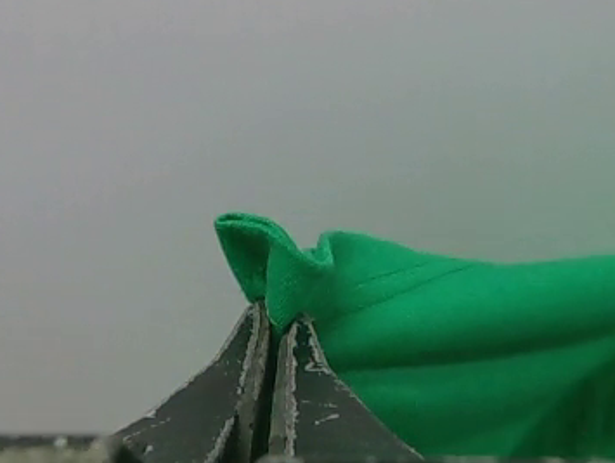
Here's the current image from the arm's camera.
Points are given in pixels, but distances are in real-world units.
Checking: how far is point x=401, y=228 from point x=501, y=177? 0.065 m.
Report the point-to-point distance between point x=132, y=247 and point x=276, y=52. 0.111 m.
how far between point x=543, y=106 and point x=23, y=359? 0.296 m.
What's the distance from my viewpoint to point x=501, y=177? 0.376 m.
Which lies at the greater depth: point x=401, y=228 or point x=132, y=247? Point x=401, y=228.
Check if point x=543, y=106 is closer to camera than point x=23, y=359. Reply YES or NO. NO.
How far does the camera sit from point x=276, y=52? 0.308 m.
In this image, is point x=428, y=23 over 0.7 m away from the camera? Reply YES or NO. NO.
